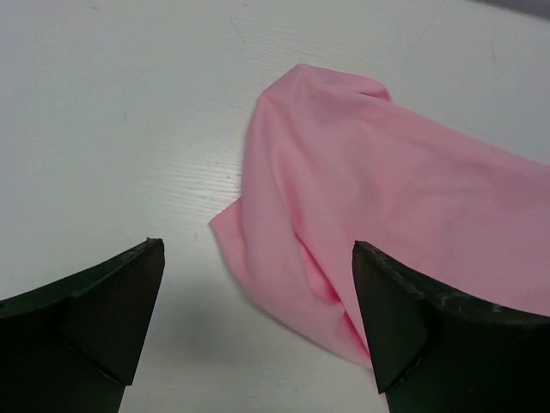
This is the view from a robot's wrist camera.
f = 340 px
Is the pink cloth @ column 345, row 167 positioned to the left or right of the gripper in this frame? Right.
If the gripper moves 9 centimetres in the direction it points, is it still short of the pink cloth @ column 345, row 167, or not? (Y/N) Y.
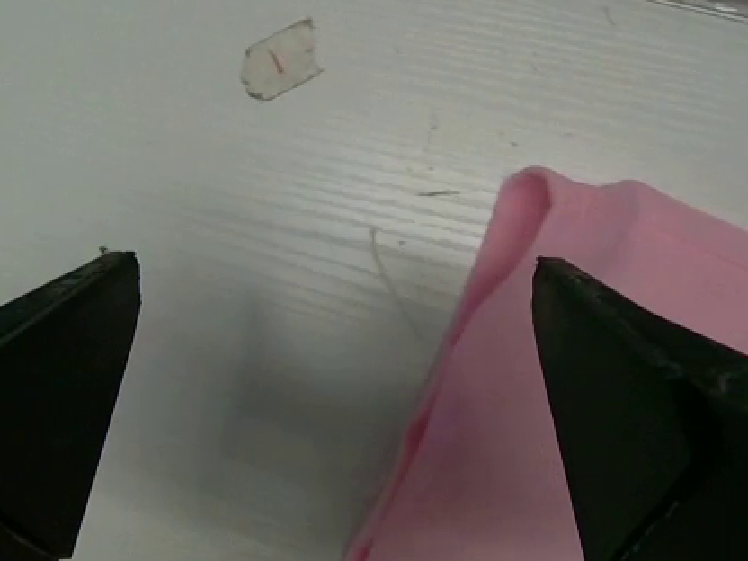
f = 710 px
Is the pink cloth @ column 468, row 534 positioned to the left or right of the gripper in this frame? Right.
